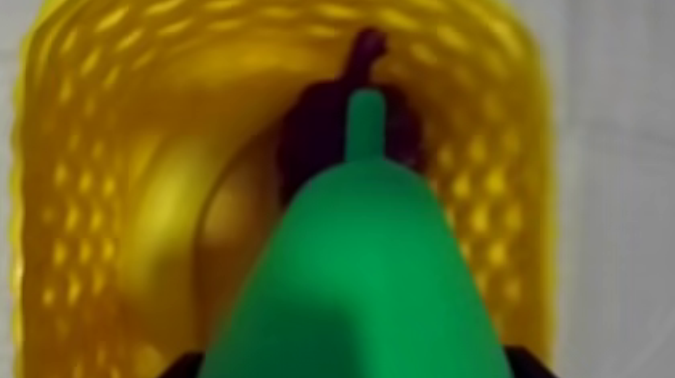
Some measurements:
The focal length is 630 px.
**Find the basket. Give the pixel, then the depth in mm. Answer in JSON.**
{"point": [95, 219], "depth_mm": 218}

